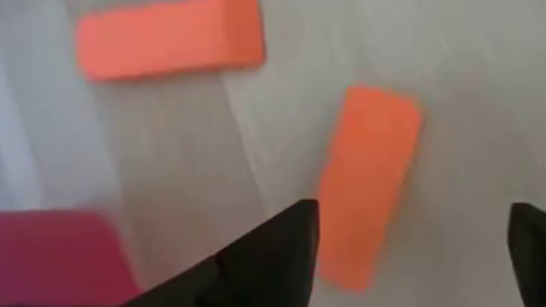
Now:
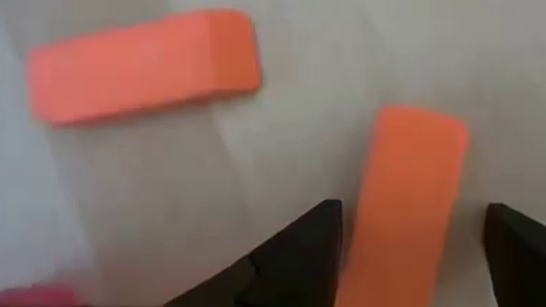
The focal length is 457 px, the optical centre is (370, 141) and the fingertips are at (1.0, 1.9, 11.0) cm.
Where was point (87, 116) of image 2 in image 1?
[122, 74]
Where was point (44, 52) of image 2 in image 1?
[90, 18]
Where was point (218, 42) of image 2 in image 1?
[230, 21]
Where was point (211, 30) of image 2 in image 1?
[225, 10]
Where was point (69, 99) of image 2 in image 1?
[108, 59]
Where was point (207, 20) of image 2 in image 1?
[222, 1]
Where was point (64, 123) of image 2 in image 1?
[103, 78]
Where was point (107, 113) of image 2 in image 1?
[137, 73]
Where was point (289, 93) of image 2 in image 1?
[286, 67]
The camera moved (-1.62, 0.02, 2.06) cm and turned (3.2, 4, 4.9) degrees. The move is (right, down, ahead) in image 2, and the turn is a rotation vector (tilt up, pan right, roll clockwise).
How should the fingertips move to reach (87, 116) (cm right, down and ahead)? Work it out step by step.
Same point in image 1: (122, 74)
Lens distortion: small, but the point shifts too little to triangulate reliably
Estimated depth ≈ 11.8 cm
Right of the camera = (x - centre x) * depth / focal length = (87 - 370) * 11.8 / 457 = -7.3 cm
Down from the camera = (y - centre y) * depth / focal length = (116 - 141) * 11.8 / 457 = -0.6 cm
From the fingertips = (right, down, depth) - fingertips = (-7.3, -0.6, 11.8) - (1.0, 1.9, 11.0) = (-8.3, -2.5, 0.8) cm
Between the fingers? no
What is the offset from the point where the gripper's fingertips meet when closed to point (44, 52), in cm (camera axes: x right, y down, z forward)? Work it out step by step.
Same point in image 1: (90, 18)
Lens distortion: small, but the point shifts too little to triangulate reliably
Estimated depth ≈ 11.8 cm
Right of the camera = (x - centre x) * depth / focal length = (44 - 370) * 11.8 / 457 = -8.4 cm
Down from the camera = (y - centre y) * depth / focal length = (52 - 141) * 11.8 / 457 = -2.3 cm
From the fingertips = (right, down, depth) - fingertips = (-8.4, -2.3, 11.8) - (1.0, 1.9, 11.0) = (-9.4, -4.2, 0.8) cm
Between the fingers? no
